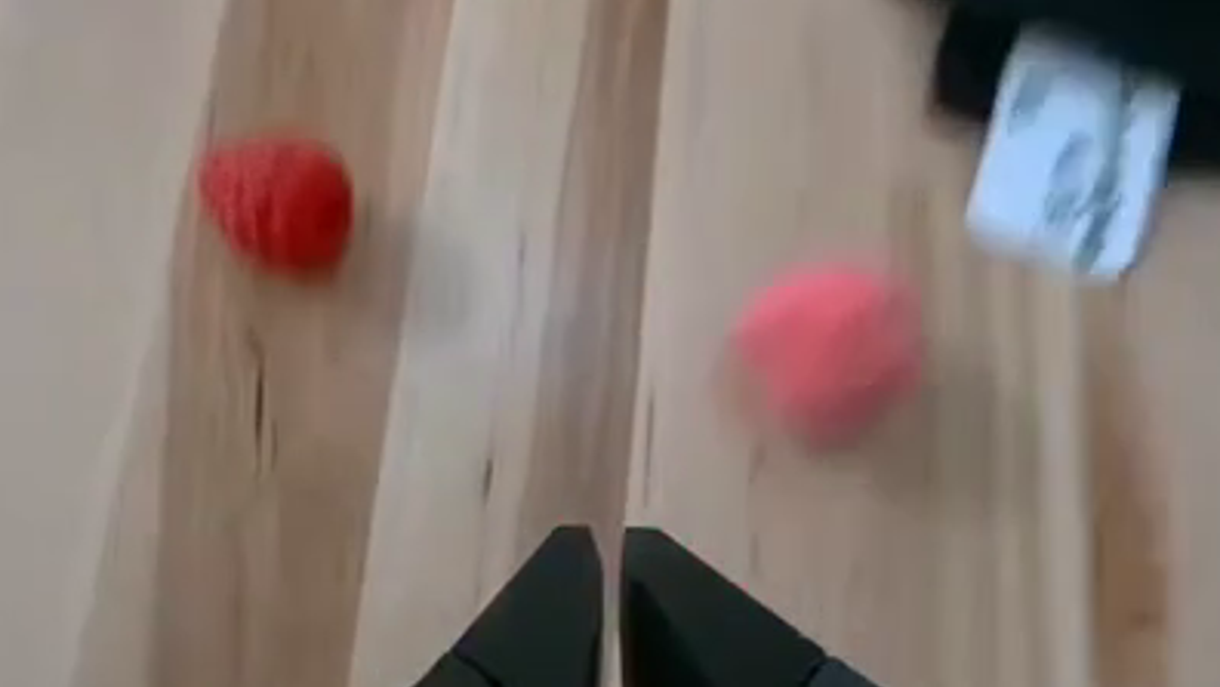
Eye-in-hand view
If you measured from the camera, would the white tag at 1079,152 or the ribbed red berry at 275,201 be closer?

The nearer one is the ribbed red berry.

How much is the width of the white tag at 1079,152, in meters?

0.037m or so.

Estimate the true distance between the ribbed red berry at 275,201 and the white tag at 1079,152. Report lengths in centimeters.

16.2cm or so.

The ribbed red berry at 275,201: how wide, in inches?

1.0in, roughly.

